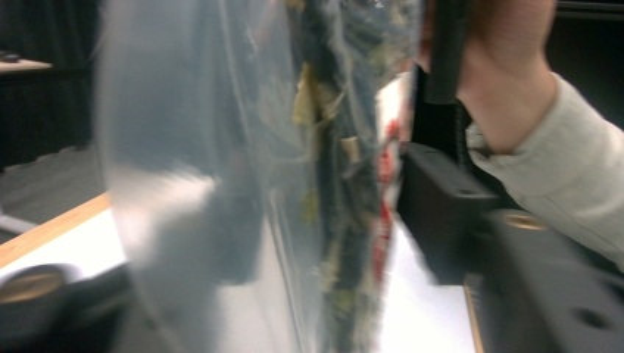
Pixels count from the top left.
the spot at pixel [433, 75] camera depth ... 0.254 metres
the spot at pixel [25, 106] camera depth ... 1.847 metres
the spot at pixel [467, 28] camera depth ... 0.239 metres
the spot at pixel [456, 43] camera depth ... 0.237 metres
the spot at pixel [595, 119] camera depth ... 0.257 metres
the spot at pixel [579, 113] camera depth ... 0.254 metres
